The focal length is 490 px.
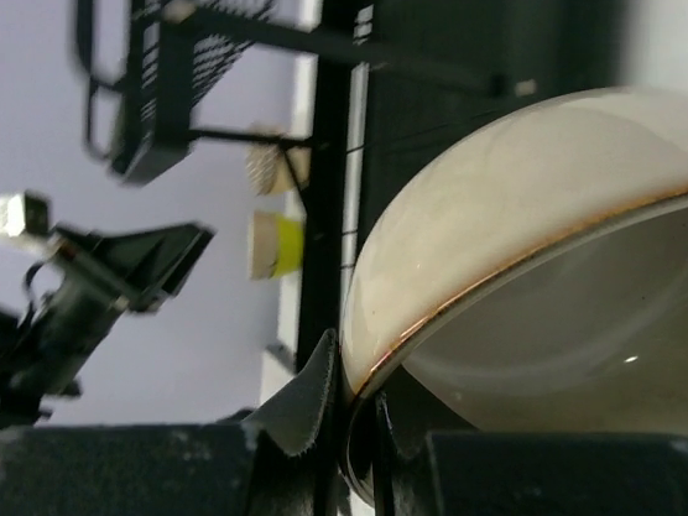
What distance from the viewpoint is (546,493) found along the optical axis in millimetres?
30

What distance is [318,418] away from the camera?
3.22 inches

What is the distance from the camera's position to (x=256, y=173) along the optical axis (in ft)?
2.574

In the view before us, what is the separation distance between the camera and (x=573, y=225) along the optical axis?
0.075 metres

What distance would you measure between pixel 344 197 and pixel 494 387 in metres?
0.385

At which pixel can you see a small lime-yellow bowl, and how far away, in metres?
(271, 245), 0.766 metres

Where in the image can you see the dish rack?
(452, 40)

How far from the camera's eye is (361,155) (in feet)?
1.802

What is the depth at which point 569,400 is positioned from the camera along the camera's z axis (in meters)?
0.165

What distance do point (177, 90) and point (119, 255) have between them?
10.77 inches

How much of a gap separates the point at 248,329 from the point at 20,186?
1.446 ft

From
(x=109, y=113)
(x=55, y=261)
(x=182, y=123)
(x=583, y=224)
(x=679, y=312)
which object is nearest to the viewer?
(x=583, y=224)

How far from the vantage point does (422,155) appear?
0.466 metres

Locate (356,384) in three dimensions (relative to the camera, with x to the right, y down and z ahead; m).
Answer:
(0.003, 0.025, 0.096)

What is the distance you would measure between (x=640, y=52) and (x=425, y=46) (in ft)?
0.688

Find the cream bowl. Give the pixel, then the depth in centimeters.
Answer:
(538, 238), 7.7 centimeters

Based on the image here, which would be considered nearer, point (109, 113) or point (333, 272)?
point (333, 272)

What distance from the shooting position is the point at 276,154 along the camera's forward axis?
746 millimetres

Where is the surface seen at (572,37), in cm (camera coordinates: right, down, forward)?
(13.3, -12.8, 27.8)

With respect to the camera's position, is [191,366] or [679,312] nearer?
[679,312]
